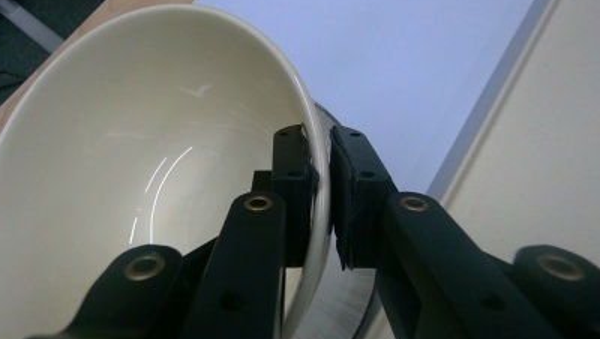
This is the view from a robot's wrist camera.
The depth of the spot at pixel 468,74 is 21.6 cm.
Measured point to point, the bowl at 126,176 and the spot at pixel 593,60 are 28.9 cm apart.
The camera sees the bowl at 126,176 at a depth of 17.0 cm.
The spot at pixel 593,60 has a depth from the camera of 20.8 cm.
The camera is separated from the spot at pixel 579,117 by 19.7 cm.
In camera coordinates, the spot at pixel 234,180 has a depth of 16.6 cm.
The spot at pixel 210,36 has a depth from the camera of 12.9 cm.
